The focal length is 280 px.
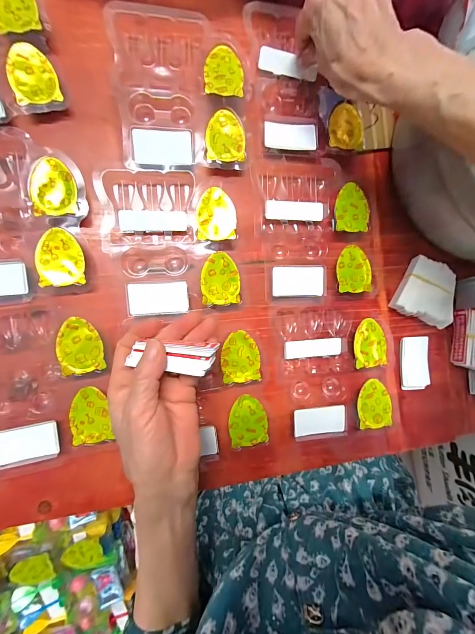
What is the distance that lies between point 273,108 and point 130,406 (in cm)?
33.1

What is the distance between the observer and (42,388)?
26.4 cm

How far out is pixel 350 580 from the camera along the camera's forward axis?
0.19 meters

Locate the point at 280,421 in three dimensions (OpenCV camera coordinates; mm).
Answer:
(47, 113, 301)

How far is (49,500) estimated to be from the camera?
0.869 feet

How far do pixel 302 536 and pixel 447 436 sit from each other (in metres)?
0.23

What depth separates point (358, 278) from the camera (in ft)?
0.99

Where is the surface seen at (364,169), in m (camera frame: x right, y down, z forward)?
(0.149, -0.173, 0.328)

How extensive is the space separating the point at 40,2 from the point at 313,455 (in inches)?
20.53

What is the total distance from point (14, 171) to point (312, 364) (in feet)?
1.16

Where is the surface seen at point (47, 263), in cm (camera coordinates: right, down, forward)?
(-17.3, -4.9, 25.5)

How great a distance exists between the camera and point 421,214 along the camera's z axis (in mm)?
300

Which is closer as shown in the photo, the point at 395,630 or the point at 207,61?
the point at 395,630

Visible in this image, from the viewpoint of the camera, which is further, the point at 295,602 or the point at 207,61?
the point at 207,61

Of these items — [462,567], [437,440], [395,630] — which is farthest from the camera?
[437,440]

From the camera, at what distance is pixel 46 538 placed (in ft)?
1.24

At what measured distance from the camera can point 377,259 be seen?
327 mm

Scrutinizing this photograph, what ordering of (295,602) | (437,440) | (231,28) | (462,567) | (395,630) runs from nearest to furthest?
(395,630) → (462,567) → (295,602) → (231,28) → (437,440)

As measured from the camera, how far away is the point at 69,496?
267 mm

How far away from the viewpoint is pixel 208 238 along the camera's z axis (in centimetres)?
27.9

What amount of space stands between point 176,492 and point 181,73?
39.5cm

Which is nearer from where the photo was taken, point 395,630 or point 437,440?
point 395,630

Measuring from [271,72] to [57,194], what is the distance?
0.26m
